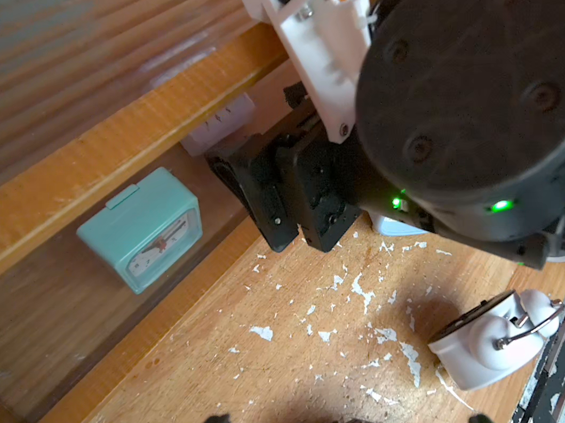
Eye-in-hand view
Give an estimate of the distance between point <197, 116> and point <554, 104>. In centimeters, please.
13.3

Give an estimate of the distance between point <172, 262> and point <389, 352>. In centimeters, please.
19.4

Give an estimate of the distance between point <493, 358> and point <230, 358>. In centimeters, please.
19.1

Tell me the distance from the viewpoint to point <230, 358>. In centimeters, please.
27.9

